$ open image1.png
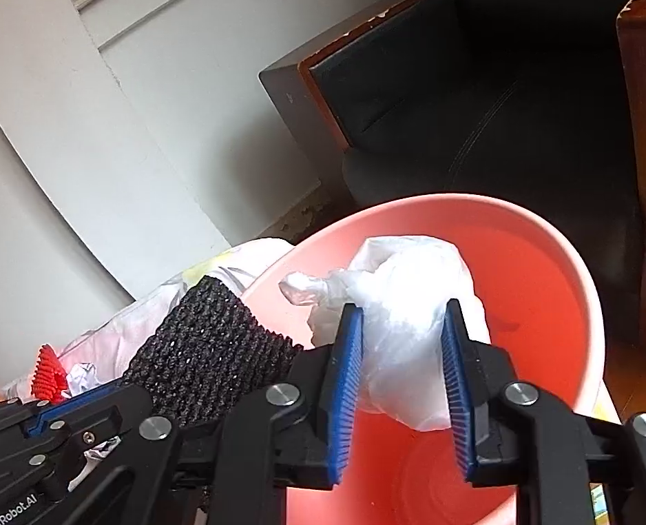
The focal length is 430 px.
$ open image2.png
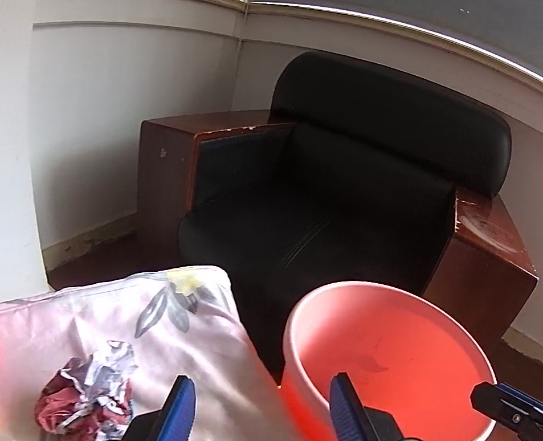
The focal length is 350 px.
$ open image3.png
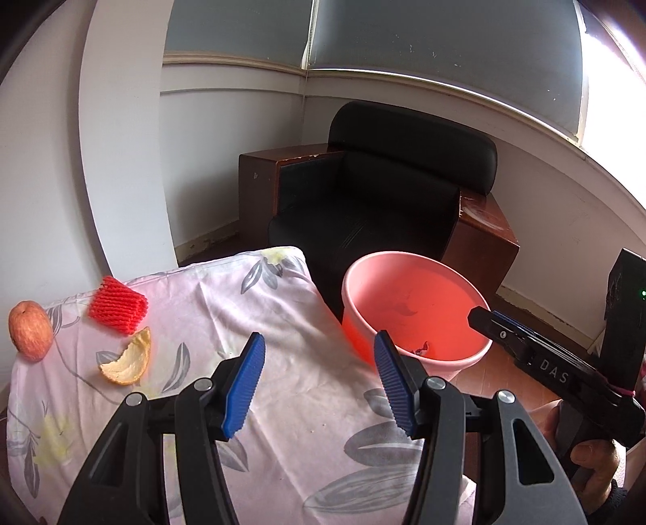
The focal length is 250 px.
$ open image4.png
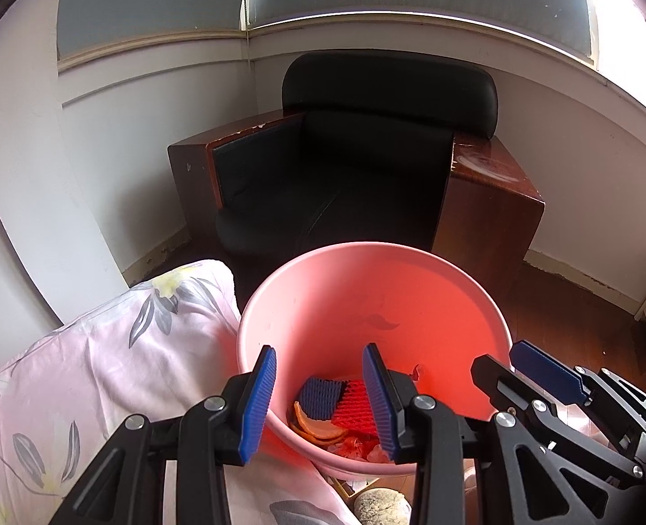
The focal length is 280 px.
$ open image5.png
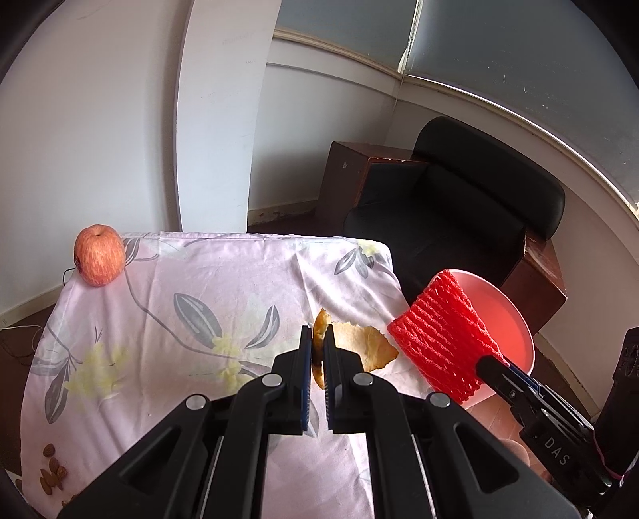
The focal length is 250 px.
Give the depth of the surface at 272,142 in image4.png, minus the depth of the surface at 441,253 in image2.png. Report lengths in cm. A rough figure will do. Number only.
26

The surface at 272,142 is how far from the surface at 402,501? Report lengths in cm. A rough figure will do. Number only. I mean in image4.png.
103

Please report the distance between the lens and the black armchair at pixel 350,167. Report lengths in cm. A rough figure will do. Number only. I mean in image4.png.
93

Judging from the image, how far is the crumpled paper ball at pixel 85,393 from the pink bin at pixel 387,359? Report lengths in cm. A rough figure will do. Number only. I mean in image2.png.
36

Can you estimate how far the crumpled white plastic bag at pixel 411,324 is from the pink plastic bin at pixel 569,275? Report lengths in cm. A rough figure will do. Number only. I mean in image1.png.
10

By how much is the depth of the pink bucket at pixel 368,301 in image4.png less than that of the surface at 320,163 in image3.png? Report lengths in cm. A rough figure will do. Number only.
60

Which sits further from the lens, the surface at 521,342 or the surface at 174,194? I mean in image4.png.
surface at 174,194

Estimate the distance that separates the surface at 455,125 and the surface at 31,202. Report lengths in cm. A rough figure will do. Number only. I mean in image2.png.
120

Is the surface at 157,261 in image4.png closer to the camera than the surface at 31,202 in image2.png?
No

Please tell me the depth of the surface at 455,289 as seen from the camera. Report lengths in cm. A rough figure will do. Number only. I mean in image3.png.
37

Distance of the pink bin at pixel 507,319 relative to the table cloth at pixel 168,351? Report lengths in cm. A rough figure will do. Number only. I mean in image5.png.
52

